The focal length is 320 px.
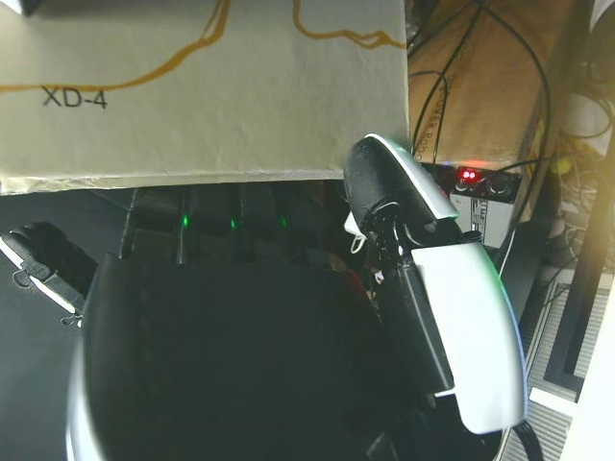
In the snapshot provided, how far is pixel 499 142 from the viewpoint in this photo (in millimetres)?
489

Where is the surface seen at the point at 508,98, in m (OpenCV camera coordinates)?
(0.303, -0.245, 0.496)

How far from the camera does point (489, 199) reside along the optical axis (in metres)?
0.49

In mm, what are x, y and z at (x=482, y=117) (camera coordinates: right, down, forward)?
(268, -219, 510)

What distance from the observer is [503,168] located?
1.571 feet

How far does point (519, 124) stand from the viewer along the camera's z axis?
481 mm

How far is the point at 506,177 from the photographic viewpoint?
0.48 meters

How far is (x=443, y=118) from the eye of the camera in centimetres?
55.1

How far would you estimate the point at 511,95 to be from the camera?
0.49 metres

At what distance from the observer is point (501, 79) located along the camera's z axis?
0.51m

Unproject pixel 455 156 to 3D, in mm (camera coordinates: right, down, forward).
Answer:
(229, -161, 528)

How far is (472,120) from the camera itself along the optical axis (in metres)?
0.52
